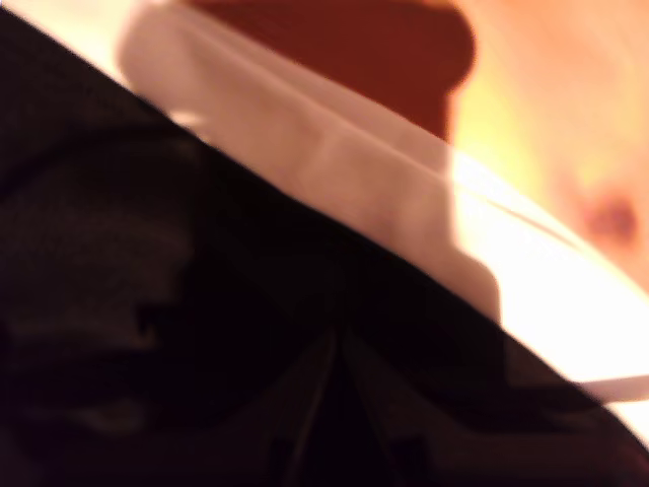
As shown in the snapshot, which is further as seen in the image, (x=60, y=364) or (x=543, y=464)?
(x=60, y=364)

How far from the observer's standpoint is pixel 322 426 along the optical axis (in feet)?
0.344

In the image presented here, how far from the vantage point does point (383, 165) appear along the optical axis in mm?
125

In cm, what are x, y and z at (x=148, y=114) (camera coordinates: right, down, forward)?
(-5.0, -3.5, 12.7)

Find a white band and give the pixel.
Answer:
(336, 174)

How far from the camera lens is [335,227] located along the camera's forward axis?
0.420 feet

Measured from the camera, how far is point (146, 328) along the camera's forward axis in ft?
0.441

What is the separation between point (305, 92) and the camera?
12.4 centimetres

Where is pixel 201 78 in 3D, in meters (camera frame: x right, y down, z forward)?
(-0.035, -0.045, 0.126)

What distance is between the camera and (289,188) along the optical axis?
5.03 inches

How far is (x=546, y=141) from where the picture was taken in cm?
11.9

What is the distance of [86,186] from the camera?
0.129 metres

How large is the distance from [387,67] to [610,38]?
0.186ft

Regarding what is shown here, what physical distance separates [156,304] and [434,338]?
0.080m

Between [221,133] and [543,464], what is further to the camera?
[221,133]

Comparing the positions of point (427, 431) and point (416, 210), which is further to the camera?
point (416, 210)

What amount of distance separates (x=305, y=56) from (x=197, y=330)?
82mm

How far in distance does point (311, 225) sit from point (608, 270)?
0.080 metres
